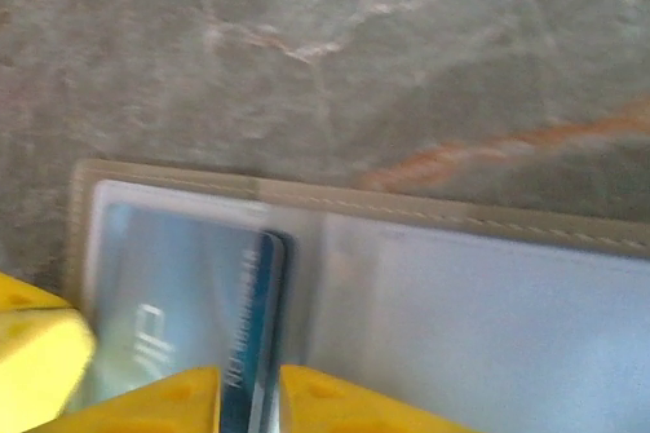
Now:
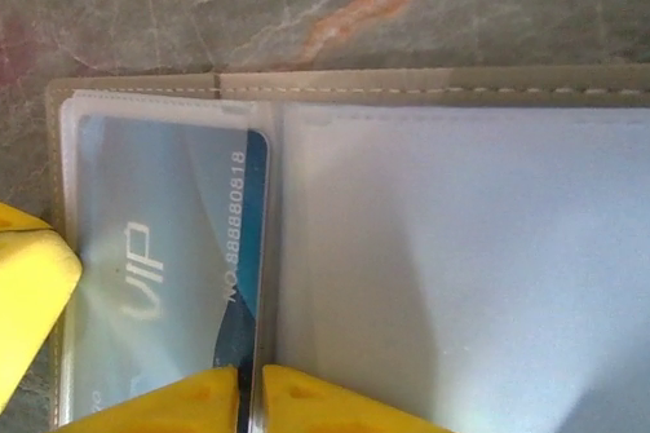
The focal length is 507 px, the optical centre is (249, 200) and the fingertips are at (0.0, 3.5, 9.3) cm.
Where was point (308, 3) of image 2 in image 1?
[355, 158]
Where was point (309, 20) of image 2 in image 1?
[355, 172]
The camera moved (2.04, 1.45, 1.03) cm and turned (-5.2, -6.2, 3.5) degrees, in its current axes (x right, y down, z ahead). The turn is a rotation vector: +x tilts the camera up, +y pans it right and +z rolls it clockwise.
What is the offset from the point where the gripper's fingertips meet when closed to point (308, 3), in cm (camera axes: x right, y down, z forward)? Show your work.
Same point in image 1: (355, 158)
Lens distortion: small
Without the rotation = (355, 158) rotated by (5.2, 6.2, -3.5) degrees = (411, 101)
Parallax in x = 411 − 308 = 103 px
Pixels from centre = 411 − 249 = 162 px
Depth = (focal length × move right − pixels from centre × move ahead) / parallax = (507 × 2.04 − 162 × 1.03) / 103 = (1034.28 − 166.86) / 103 = 867.42 / 103 = 8.4 cm
Right of the camera = (x − centre x) × depth / focal length = (308 − 249) × 8.4 / 507 = 1.0 cm
Down from the camera = (y − centre y) × depth / focal length = (3 − 200) × 8.4 / 507 = -3.3 cm
Offset = (right, down, depth) − fingertips = (1.0, -3.3, 8.4) − (0.0, 3.5, 9.3) = (1.0, -6.8, -0.9) cm
If I closed now, would that point be between the fingertips? no
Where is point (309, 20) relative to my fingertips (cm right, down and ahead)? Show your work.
Same point in image 1: (355, 172)
Lens distortion: small
Without the rotation = (355, 172) rotated by (5.2, 6.2, -3.5) degrees = (412, 116)
Parallax in x = 412 − 309 = 103 px
Pixels from centre = 412 − 249 = 163 px
Depth = (focal length × move right − pixels from centre × move ahead) / parallax = (507 × 2.04 − 163 × 1.03) / 103 = (1034.28 − 167.89) / 103 = 866.39 / 103 = 8.4 cm
Right of the camera = (x − centre x) × depth / focal length = (309 − 249) × 8.4 / 507 = 1.0 cm
Down from the camera = (y − centre y) × depth / focal length = (20 − 200) × 8.4 / 507 = -3.0 cm
Offset = (right, down, depth) − fingertips = (1.0, -3.0, 8.4) − (0.0, 3.5, 9.3) = (1.0, -6.5, -0.9) cm
If I closed now, would that point be between the fingertips? no
